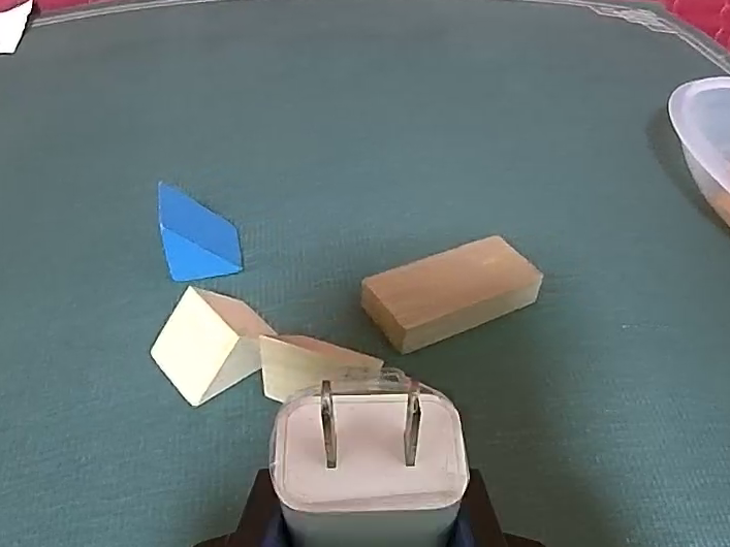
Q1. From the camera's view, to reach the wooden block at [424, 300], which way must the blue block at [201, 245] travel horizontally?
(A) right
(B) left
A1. A

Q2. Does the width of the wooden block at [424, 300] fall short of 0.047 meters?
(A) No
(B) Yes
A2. B

